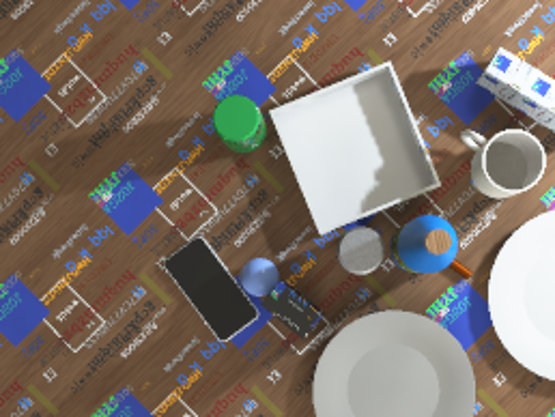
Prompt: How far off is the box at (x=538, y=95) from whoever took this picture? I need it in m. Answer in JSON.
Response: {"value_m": 1.28}

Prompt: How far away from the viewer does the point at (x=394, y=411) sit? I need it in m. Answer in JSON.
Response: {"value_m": 1.35}

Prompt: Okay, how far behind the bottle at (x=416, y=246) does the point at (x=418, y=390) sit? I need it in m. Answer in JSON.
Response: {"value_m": 0.21}

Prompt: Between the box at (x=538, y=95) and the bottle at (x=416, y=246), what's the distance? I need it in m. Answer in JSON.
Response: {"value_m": 0.32}

